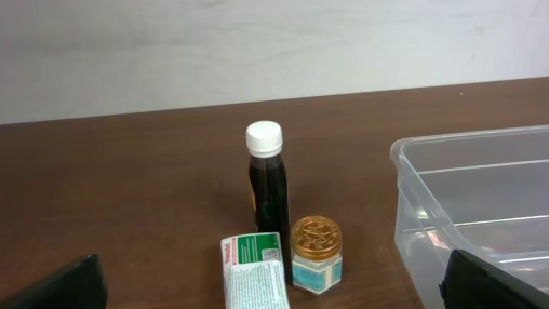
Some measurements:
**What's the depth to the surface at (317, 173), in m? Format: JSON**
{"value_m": 0.429}

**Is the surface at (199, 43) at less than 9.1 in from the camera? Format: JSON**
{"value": false}

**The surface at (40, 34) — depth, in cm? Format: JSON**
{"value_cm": 54.1}

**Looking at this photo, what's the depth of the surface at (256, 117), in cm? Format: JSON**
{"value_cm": 57.6}

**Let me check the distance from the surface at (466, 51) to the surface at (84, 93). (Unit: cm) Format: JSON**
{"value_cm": 66.8}

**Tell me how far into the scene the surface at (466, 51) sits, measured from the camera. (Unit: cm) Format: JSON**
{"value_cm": 61.0}

